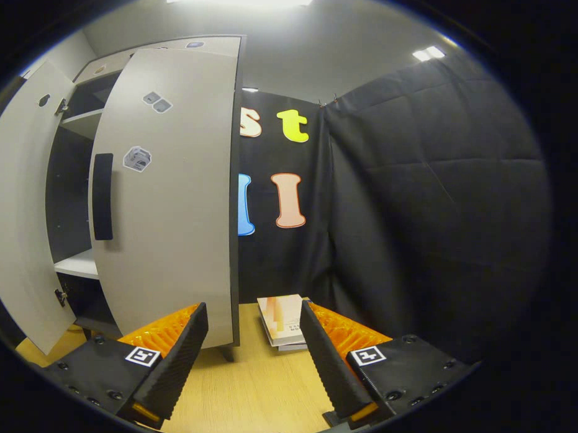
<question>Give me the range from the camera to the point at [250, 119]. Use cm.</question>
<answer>~90.6 centimetres</answer>
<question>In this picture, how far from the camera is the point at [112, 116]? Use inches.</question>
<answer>~8.4 inches</answer>
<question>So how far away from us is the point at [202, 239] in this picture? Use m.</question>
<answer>~0.336 metres</answer>
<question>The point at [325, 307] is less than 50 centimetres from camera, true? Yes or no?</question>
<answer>No</answer>
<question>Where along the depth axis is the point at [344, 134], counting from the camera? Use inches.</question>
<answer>~40.2 inches</answer>
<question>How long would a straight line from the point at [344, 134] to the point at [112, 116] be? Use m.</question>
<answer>~1.081 metres</answer>
